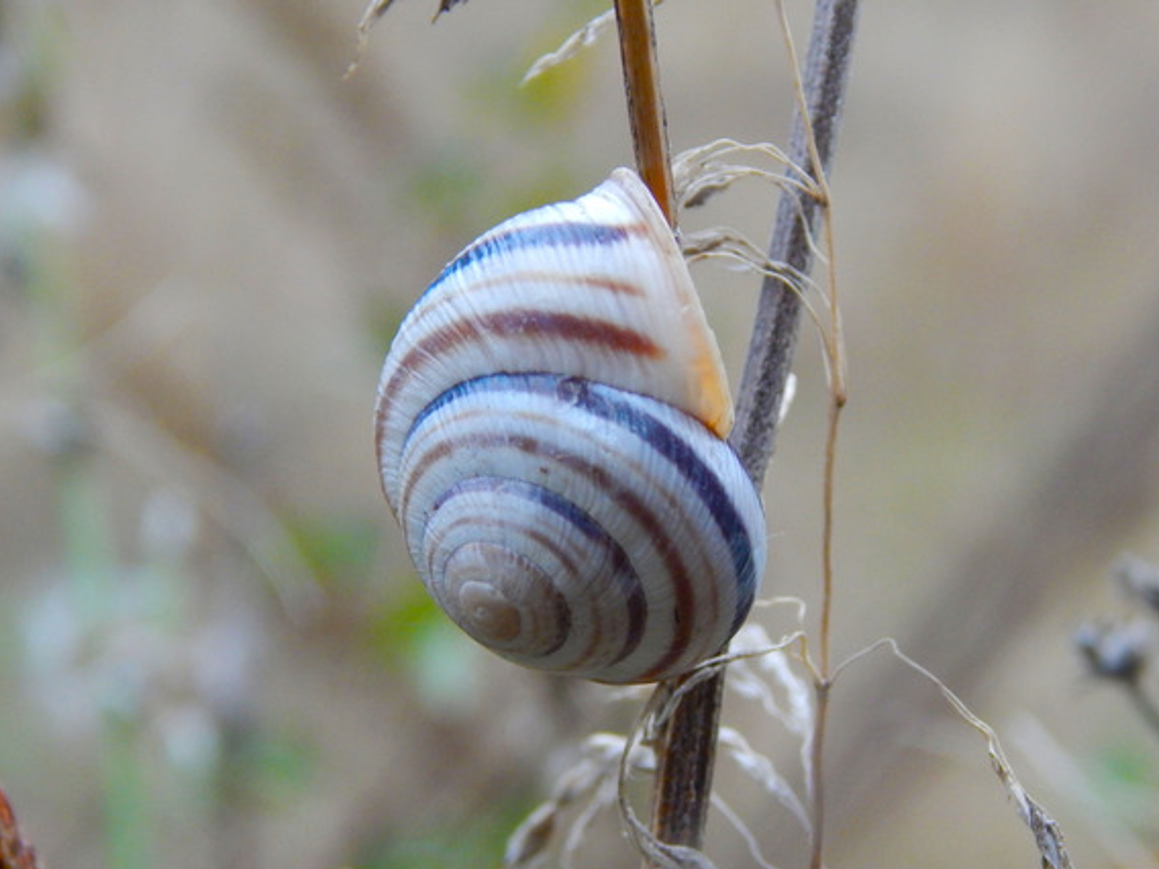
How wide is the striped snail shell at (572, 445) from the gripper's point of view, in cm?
1.5 cm

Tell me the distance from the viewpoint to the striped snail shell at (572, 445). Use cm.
7.8 cm

